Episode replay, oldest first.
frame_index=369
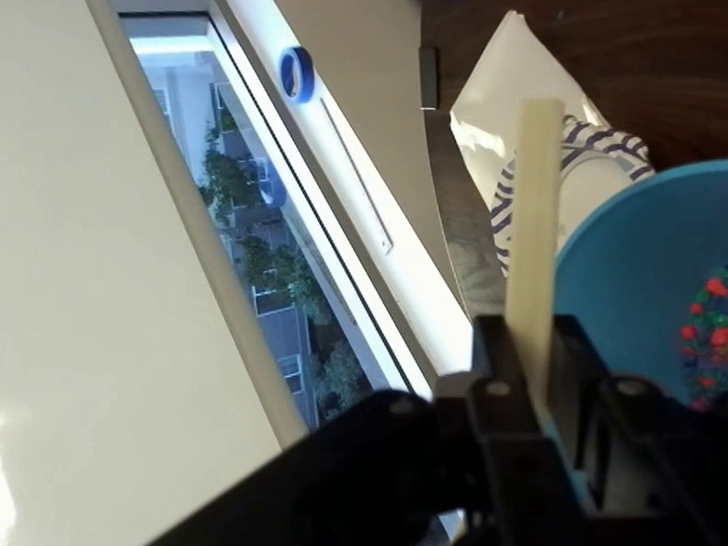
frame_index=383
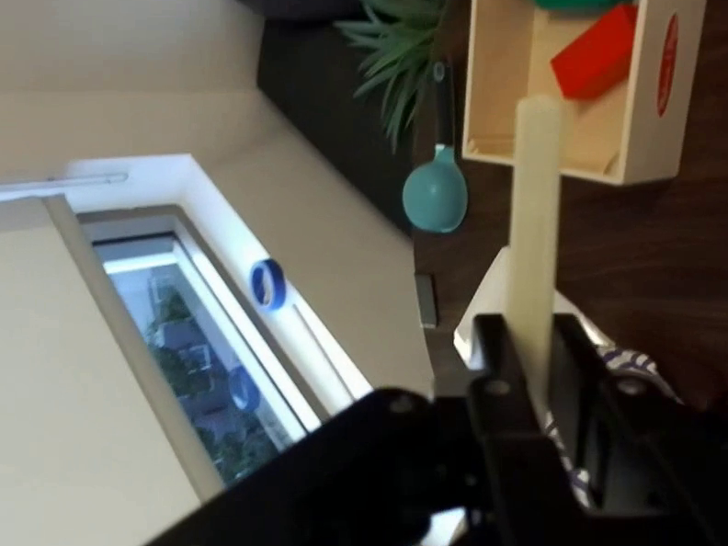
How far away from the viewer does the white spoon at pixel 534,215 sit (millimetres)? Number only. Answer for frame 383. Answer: 157
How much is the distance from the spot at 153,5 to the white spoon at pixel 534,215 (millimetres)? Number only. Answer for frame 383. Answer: 1552
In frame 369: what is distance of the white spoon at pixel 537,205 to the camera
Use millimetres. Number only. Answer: 157
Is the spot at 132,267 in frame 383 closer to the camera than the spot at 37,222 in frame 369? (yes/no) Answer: No
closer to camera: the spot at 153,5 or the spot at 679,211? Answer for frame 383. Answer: spot at 679,211
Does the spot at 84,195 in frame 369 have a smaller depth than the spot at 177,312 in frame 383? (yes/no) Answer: Yes
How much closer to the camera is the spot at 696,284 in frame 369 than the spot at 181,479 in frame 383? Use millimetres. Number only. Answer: 677
